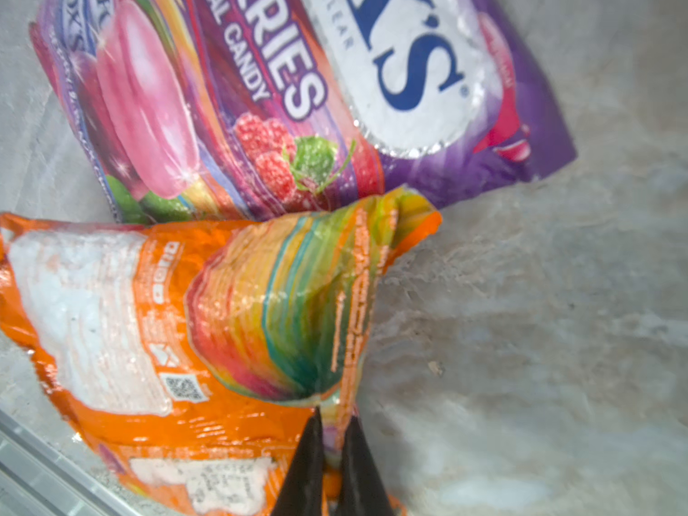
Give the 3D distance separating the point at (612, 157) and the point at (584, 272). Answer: 0.032 m
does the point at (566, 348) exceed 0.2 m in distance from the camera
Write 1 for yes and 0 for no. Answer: 0
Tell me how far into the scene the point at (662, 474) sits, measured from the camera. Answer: 0.102 m
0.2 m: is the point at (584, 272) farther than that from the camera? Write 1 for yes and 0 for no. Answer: 0
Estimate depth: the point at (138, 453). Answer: 0.099 m
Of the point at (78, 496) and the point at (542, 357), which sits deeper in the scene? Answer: The point at (78, 496)
